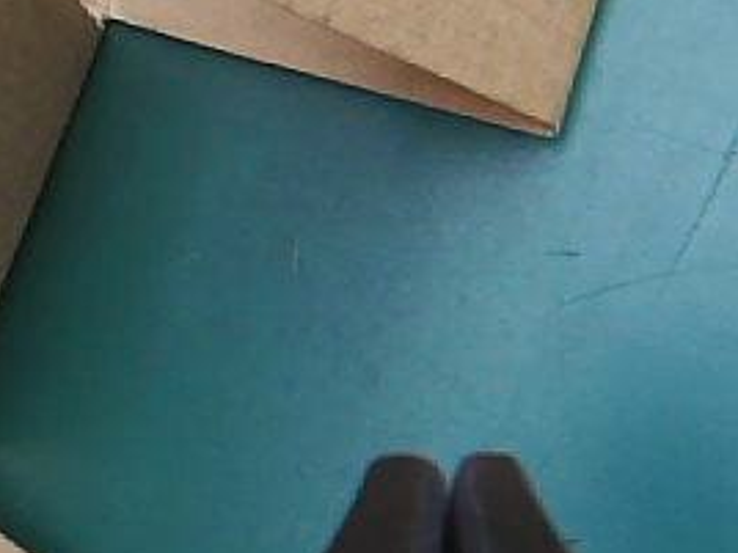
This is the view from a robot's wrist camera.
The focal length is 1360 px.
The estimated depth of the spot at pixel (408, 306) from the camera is 27cm.
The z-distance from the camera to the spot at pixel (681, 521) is 26cm.
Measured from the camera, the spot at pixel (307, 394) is 28cm away.
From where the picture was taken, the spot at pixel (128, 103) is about 29cm away.
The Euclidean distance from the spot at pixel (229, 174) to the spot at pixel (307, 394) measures 5cm.
